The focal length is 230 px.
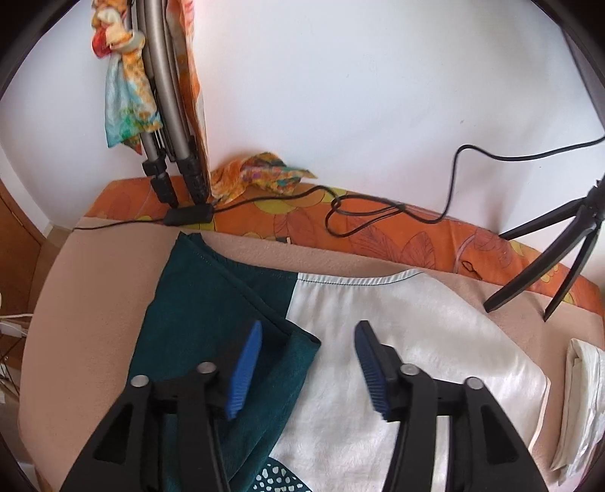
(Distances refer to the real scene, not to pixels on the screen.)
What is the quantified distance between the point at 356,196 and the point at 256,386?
209 mm

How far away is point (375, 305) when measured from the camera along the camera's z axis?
0.170 metres

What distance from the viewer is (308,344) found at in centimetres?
15.5

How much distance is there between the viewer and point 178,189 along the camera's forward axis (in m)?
0.258

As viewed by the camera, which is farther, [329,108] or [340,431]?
[329,108]

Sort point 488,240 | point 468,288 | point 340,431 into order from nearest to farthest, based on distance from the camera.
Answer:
point 340,431 < point 468,288 < point 488,240

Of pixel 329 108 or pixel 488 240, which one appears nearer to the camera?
pixel 329 108

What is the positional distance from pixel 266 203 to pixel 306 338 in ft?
0.484

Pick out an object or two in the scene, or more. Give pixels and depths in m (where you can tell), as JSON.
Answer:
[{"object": "orange leaf-print sheet", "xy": [378, 227], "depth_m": 0.225}, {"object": "bed", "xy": [94, 272]}, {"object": "plain white wall", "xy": [340, 94], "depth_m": 0.159}, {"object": "tripod", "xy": [169, 114], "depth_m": 0.145}, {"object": "bright scarf", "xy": [124, 83]}]

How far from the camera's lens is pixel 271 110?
18.5 cm

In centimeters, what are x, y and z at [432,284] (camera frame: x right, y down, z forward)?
(10.5, 1.9, 17.2)

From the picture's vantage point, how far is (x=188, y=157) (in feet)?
0.610

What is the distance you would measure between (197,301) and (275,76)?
0.663 ft

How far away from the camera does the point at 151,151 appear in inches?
7.01

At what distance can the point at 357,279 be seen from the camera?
0.184m

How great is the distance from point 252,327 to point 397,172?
20.2cm

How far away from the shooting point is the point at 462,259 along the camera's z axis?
8.07 inches

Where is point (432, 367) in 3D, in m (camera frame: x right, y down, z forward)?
(0.093, 0.077, 0.141)
